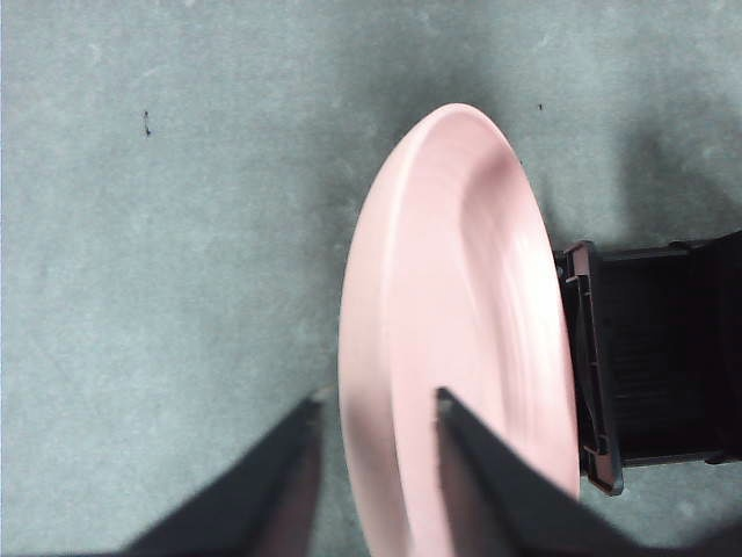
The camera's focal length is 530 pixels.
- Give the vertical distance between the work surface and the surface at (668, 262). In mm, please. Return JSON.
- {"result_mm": 17}
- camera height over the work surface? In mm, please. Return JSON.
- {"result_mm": 301}
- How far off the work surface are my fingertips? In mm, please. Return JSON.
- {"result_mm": 175}
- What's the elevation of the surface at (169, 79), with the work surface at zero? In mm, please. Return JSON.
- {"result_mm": 0}
